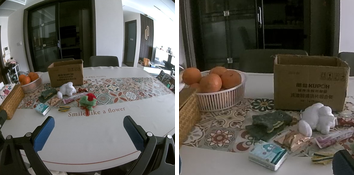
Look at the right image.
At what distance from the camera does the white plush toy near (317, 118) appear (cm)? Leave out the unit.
46.5
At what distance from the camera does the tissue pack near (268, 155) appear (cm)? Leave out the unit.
37.3
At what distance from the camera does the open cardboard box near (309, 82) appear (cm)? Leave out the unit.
53.1
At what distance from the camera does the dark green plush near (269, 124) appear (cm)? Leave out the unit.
46.5
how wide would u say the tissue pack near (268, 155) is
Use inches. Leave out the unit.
2.9
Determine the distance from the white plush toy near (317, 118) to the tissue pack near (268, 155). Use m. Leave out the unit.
0.177
